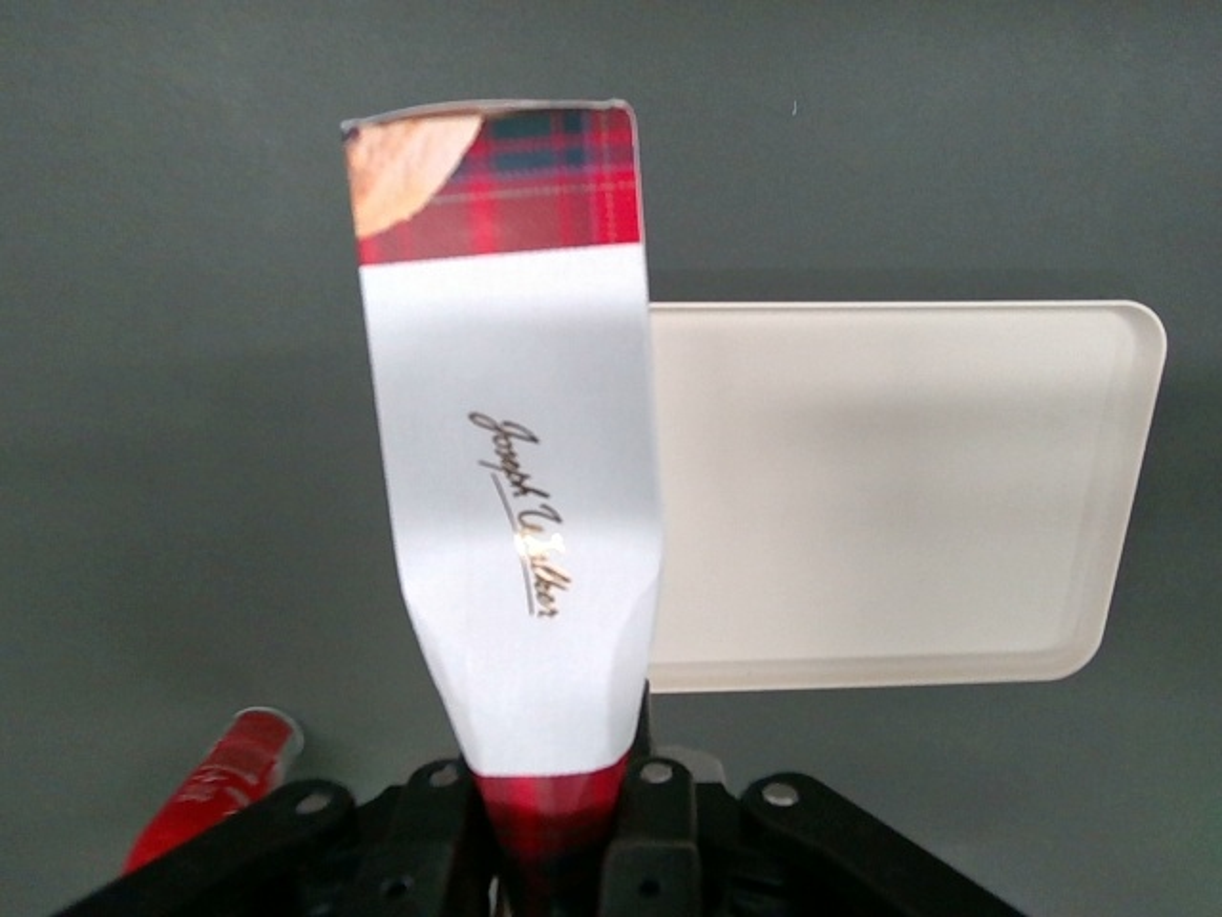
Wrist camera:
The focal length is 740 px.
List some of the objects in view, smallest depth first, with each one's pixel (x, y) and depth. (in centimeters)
1. red can: [258, 747]; 48.1 cm
2. white rectangular tray: [898, 491]; 48.9 cm

